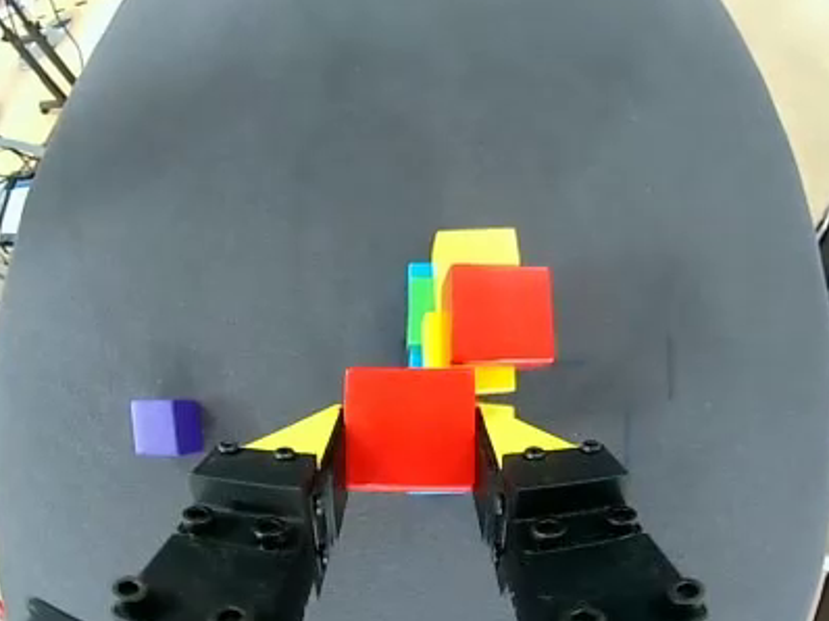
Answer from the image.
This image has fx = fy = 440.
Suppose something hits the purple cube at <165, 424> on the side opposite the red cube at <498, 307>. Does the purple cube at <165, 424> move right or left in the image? Right
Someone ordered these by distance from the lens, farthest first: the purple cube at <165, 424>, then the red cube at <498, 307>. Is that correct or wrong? Correct
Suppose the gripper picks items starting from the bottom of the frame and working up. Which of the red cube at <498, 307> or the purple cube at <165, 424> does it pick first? The purple cube
